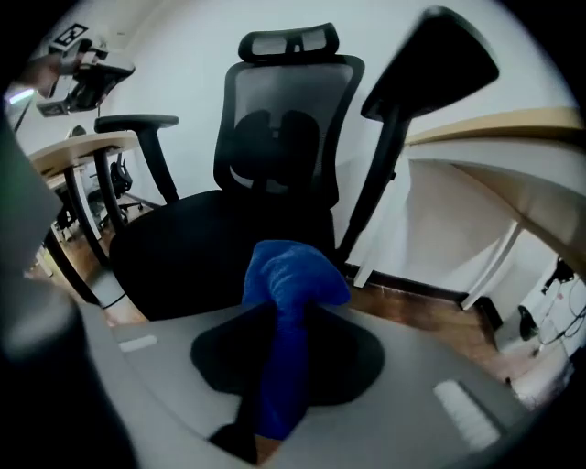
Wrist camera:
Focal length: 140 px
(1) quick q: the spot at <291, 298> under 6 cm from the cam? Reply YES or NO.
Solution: NO
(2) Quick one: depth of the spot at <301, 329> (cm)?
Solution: Looks like 8.9 cm.
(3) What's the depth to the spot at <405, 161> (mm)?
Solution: Around 369 mm.
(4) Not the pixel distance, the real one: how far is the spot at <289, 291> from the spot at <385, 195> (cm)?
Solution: Roughly 52.6 cm.
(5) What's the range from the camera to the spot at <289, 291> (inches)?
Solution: It's about 3.8 in away.
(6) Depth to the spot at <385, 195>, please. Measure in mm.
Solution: It's roughly 451 mm from the lens.
